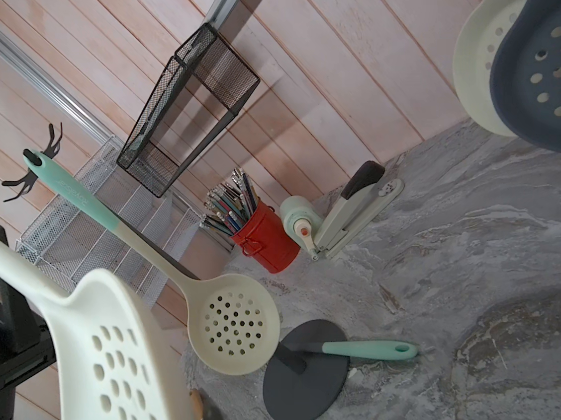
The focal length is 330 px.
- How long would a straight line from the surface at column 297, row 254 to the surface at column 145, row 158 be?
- 17 inches.
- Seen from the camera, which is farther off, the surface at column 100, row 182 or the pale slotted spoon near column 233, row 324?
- The surface at column 100, row 182.
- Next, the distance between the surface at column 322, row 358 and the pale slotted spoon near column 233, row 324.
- 6 inches.
